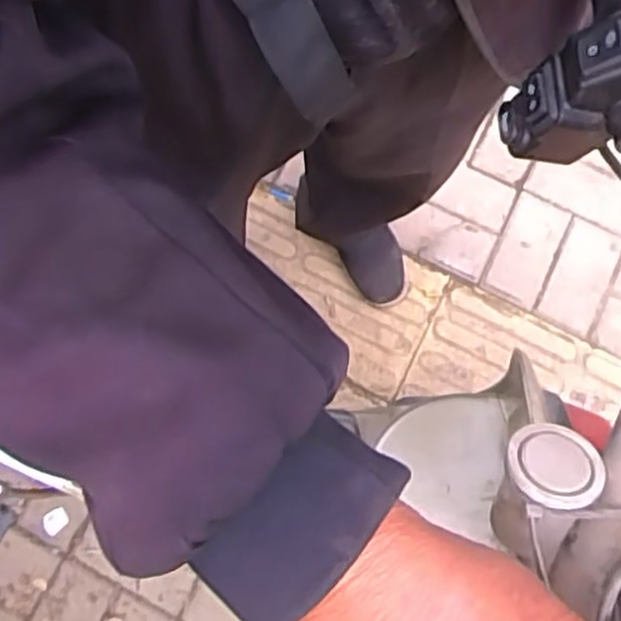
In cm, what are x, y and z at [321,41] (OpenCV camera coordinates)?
(0.5, -13.1, 34.8)

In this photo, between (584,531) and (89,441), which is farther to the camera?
(584,531)

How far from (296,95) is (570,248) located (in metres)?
1.067

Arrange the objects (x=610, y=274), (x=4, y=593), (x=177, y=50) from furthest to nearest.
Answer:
(x=610, y=274) > (x=4, y=593) > (x=177, y=50)

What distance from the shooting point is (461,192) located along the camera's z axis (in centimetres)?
132.2

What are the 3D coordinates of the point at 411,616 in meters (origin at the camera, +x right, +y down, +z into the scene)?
(0.029, 0.087, 0.216)

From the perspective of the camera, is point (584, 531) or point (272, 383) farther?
point (584, 531)

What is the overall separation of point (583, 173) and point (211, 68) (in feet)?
3.682

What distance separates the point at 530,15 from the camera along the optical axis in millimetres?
429

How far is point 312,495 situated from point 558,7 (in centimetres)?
35.6

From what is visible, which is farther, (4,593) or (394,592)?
(4,593)

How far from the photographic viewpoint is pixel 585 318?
131.0 centimetres

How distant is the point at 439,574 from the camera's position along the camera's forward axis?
222 mm

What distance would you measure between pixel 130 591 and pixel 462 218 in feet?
2.761

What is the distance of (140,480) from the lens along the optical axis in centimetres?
21.4

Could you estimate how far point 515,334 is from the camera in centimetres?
129.4

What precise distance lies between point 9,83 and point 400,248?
43.17 inches

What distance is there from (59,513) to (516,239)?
0.914 meters

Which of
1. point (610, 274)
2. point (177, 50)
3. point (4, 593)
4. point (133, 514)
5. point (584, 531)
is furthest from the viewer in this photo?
point (610, 274)

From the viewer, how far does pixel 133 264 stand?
0.229 m

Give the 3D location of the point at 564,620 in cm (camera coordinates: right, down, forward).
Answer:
(7.6, 9.3, 22.9)

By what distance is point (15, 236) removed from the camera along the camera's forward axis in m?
0.224

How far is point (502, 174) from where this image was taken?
1339 millimetres
